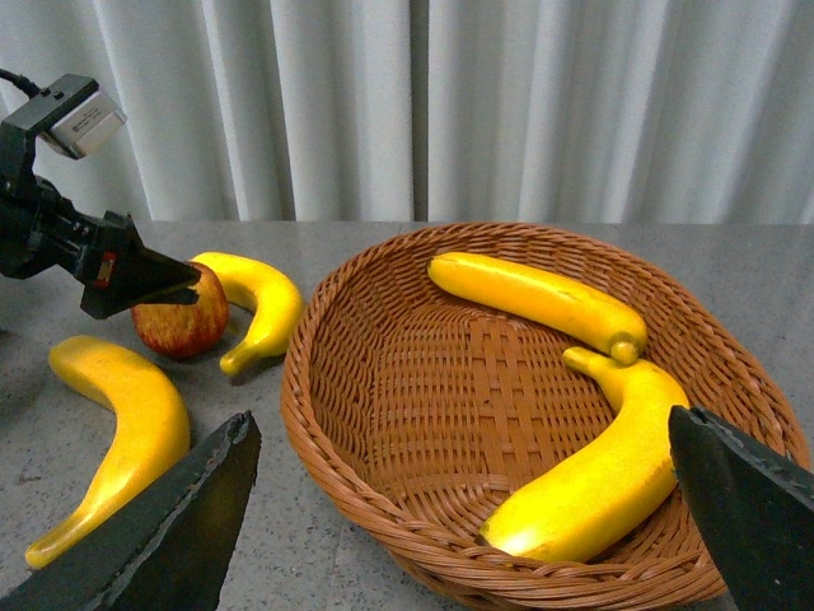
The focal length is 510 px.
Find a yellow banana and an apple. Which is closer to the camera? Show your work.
Yellow banana: at (600, 493), depth ≈ 22.0 cm
Apple: at (179, 331), depth ≈ 37.0 cm
Comparison: 22.0 < 37.0
Closer: yellow banana
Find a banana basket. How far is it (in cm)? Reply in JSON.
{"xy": [430, 401], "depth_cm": 32.8}
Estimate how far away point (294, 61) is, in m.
0.567
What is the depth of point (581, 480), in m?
0.225
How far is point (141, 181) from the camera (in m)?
0.652
